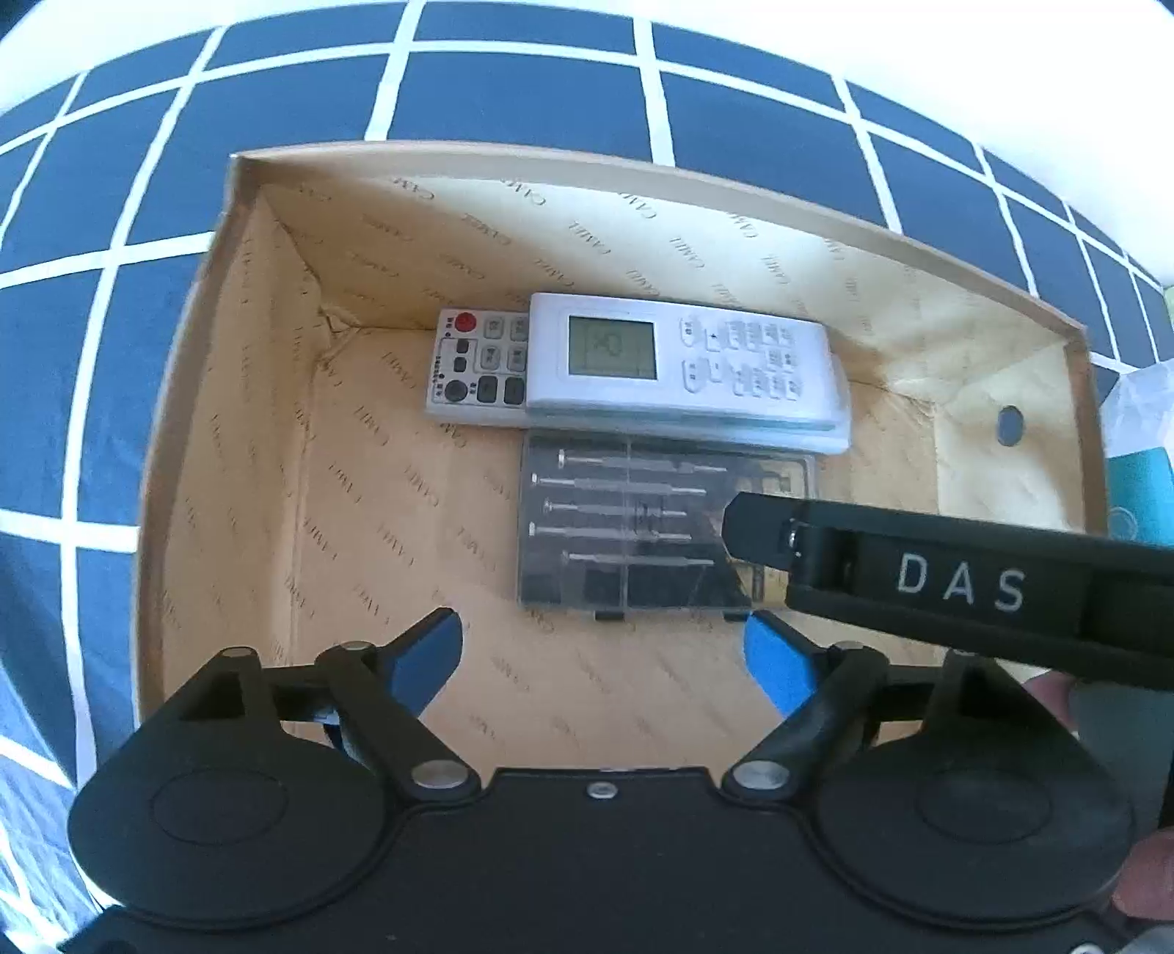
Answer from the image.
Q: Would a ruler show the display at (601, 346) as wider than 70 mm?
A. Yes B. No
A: B.
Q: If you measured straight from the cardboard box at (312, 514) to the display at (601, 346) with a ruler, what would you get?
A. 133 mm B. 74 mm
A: A.
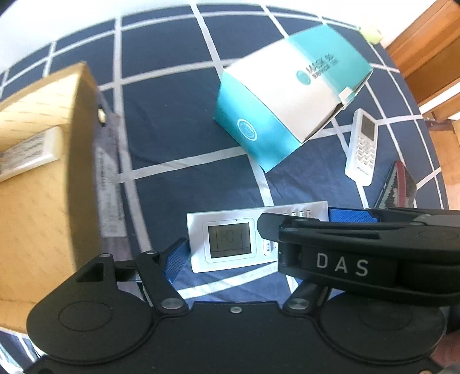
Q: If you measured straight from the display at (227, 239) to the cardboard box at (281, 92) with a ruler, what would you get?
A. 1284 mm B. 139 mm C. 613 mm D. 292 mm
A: B.
